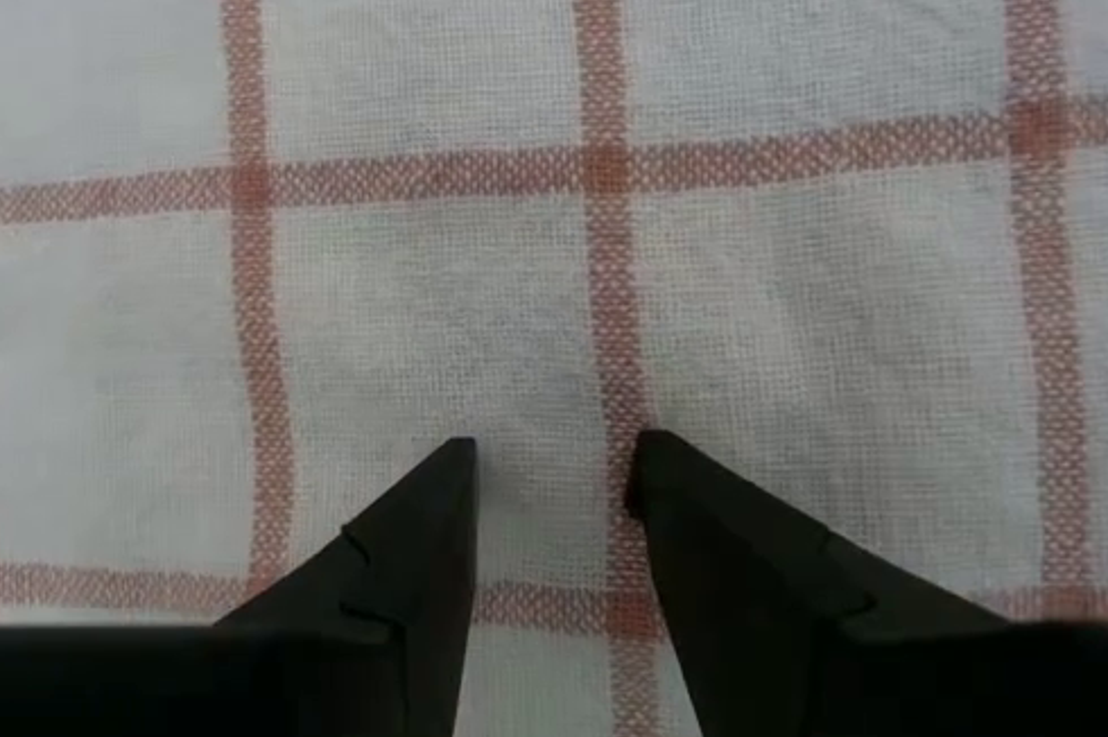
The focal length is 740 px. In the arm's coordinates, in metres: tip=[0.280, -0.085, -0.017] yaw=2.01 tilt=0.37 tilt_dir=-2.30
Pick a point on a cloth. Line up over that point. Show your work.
Cloth: pixel (548, 380)
Spot straight below the gripper: (567, 472)
Offset right in the picture ≈ -0.003 m
Offset up in the picture ≈ 0.013 m
Picture right, in the arm's axes = (cos(yaw), sin(yaw)) = (cos(2.01), sin(2.01)) = (-0.425, 0.905)
Picture up, in the arm's axes = (-sin(yaw), cos(yaw)) = (-0.905, -0.425)
Move = offset right × picture right + offset up × picture up = -0.003 × (-0.425, 0.905) + 0.013 × (-0.905, -0.425) = (-0.010, -0.008) m
Target = tip + move = (0.280, -0.085) + (-0.010, -0.008) = (0.270, -0.093) m
Length of the move = √((-0.010)² + (-0.008)²) = 0.013 m
Lined up to begin with (within 0.02 m)? 0.013 < 0.02, so yes
